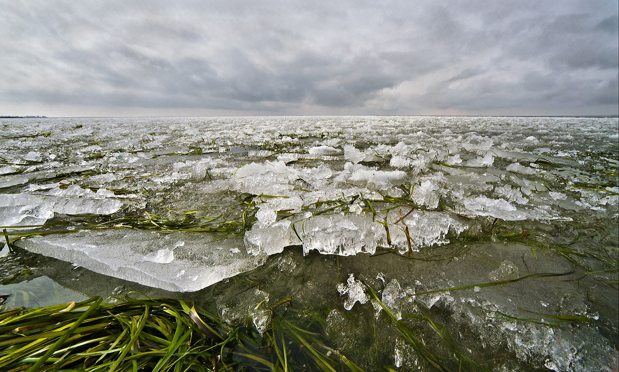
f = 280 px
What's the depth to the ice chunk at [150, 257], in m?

Around 0.633 m.

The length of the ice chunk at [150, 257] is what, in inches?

Around 21.7 in.

